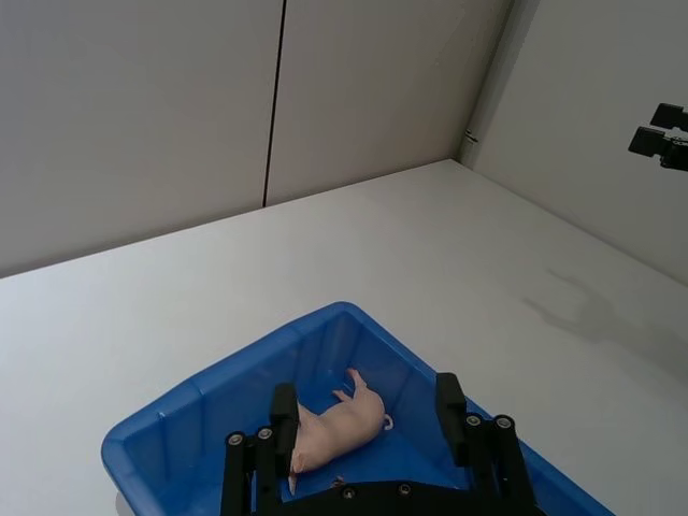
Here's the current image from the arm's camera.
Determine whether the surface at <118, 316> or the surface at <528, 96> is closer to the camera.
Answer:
The surface at <118, 316>
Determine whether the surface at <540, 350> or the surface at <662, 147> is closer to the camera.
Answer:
The surface at <662, 147>
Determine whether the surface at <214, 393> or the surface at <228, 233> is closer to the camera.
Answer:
The surface at <214, 393>
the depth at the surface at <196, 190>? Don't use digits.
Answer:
Four hundred fifty-eight millimetres
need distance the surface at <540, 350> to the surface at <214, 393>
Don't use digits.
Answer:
Three hundred twenty-nine millimetres
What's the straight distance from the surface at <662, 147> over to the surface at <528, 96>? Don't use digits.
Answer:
Four hundred seventeen millimetres
